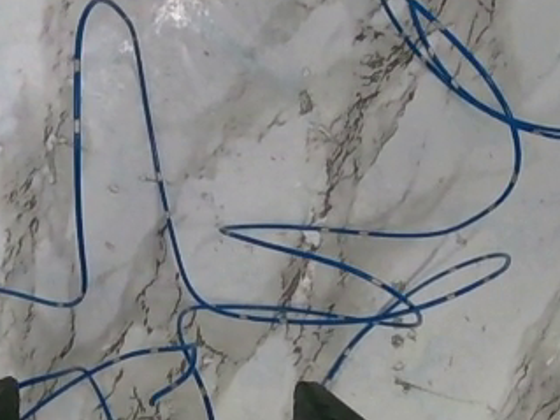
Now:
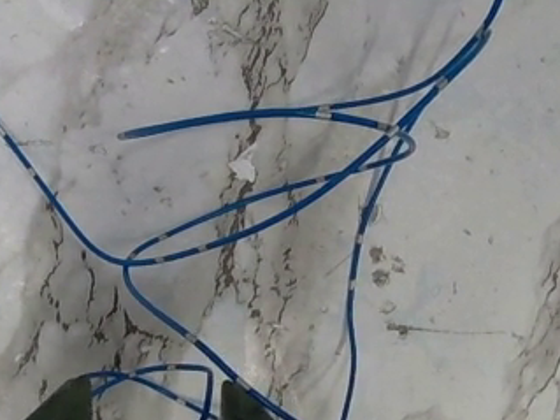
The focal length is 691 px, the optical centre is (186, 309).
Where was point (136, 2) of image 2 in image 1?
[260, 96]
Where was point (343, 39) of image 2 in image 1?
[403, 155]
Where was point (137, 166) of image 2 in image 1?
[233, 216]
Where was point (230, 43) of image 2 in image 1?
[322, 140]
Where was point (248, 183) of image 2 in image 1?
[313, 247]
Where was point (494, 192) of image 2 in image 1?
[491, 292]
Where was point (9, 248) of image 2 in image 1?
[121, 258]
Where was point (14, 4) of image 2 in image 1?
[172, 77]
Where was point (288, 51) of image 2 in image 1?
[363, 155]
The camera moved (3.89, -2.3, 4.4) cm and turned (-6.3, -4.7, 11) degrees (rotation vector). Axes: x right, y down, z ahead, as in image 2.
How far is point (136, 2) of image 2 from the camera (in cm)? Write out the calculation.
In image 1: (260, 96)
Lens distortion: small
Corrected for the turn = (260, 96) rotated by (6.3, 4.7, -11) degrees = (270, -9)
Parallax in x = 270 - 136 = 134 px
Pixels from centre = 270 - 186 = 84 px
Depth = (focal length × move right - pixels from centre × move ahead) / parallax = (691 × 3.89 - 84 × 4.4) / 134 = (2687.99 - 369.6) / 134 = 2318.39 / 134 = 17.3 cm
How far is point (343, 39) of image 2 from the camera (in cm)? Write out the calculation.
In image 1: (403, 155)
Lens distortion: small
Corrected for the turn = (403, 155) rotated by (6.3, 4.7, -11) degrees = (432, 20)
Parallax in x = 432 - 343 = 89 px
Pixels from centre = 432 - 186 = 246 px
Depth = (focal length × move right - pixels from centre × move ahead) / parallax = (691 × 3.89 - 246 × 4.4) / 89 = (2687.99 - 1082.4) / 89 = 1605.59 / 89 = 18.0 cm
